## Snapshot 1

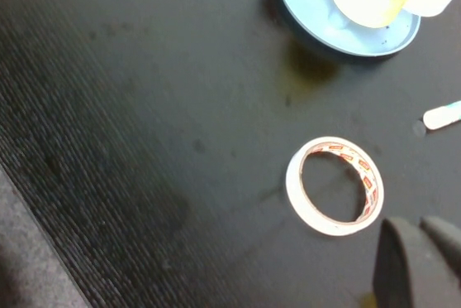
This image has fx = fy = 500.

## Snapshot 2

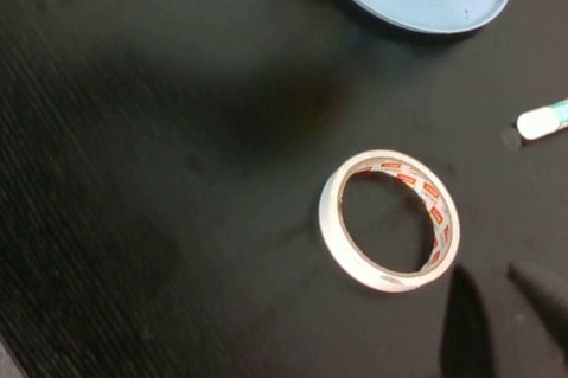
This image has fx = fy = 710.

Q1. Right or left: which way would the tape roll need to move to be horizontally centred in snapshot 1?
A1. left

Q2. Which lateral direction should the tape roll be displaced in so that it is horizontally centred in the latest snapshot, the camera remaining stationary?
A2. left

